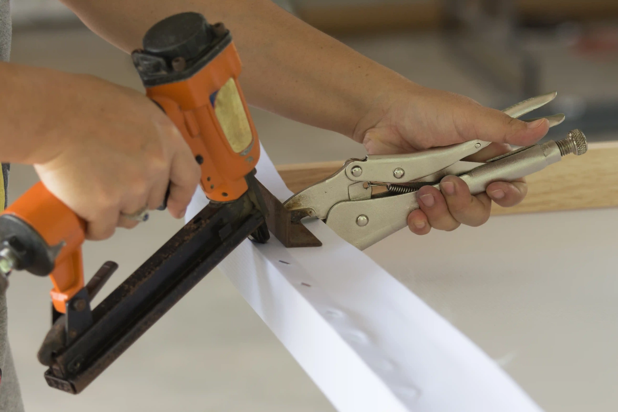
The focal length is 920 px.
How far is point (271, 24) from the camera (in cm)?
83.2
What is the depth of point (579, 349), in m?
0.780
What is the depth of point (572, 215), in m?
0.979
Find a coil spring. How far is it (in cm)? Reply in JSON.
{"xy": [407, 187], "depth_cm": 83.0}
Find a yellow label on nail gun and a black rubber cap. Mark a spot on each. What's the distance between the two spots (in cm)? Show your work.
Yellow label on nail gun: at (233, 116), depth: about 66.3 cm
Black rubber cap: at (179, 36), depth: about 62.4 cm
Offset across the image: about 6.1 cm
Depth offset = 66.3 - 62.4 = 3.9 cm
Distance = sqrt(offset across the image^2 + depth offset^2) = sqrt(6.1^2 + 3.9^2) = 7.2 cm
